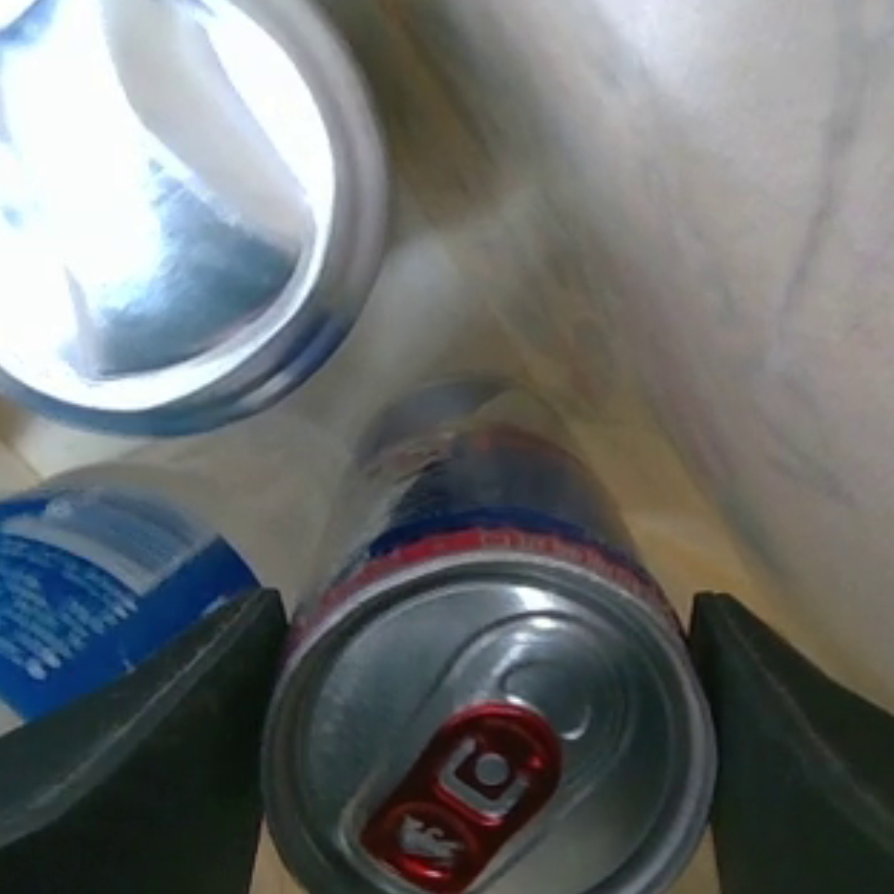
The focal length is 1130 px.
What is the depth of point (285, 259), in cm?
12.1
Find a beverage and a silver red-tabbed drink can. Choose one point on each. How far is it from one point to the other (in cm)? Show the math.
Beverage: at (121, 127), depth: about 11.4 cm
Silver red-tabbed drink can: at (491, 757), depth: about 11.9 cm
Difference in the image plane: about 7.5 cm
Depth difference = 11.9 - 11.4 = 0.5 cm
Total distance = sqrt(difference in the image plane^2 + depth difference^2) = sqrt(7.5^2 + 0.5^2) = 7.5 cm
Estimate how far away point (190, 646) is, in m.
0.122
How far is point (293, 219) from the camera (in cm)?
12.0
